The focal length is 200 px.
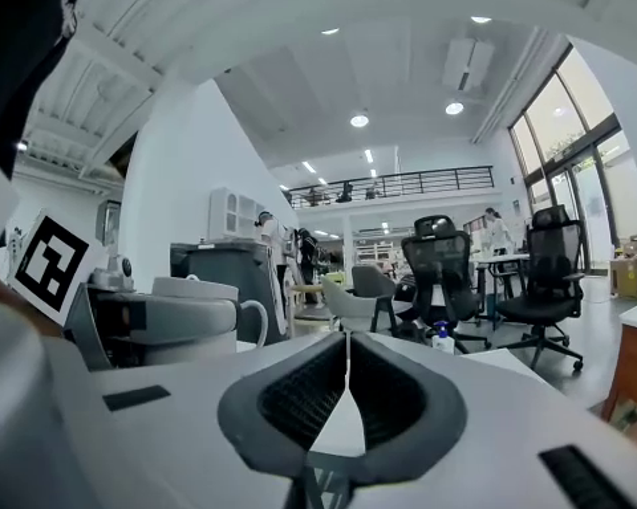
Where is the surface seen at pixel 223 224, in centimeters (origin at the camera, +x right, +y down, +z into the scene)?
(-128.3, -38.3, 261.7)

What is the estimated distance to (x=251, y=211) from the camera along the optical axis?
3228 mm

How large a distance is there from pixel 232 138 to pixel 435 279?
374.3 cm

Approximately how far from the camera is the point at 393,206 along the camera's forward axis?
5.888 m

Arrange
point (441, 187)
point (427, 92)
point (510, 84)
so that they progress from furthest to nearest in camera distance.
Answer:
1. point (441, 187)
2. point (427, 92)
3. point (510, 84)

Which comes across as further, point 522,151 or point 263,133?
point 263,133

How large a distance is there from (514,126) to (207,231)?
7.517 metres

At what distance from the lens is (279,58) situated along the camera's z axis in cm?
355.5

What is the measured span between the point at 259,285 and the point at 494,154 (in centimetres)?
707.9

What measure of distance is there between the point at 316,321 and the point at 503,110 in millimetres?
6382

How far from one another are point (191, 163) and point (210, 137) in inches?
25.51

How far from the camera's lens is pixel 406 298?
1.981 metres

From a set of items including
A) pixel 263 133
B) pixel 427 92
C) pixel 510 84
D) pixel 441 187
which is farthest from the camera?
pixel 263 133

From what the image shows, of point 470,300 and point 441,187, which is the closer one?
point 470,300

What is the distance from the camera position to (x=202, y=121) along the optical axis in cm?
244.8

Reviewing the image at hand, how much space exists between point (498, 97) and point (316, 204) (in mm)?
6443

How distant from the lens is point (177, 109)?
3.978ft

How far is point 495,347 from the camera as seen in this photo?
1.229m

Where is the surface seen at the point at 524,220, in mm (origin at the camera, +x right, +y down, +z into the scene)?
(5284, -775, 3554)

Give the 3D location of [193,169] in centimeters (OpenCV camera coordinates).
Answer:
(-169.5, -109.0, 237.0)

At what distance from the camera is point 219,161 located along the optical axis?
2851 millimetres

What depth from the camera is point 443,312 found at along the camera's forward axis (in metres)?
1.237

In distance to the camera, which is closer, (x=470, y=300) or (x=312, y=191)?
(x=470, y=300)
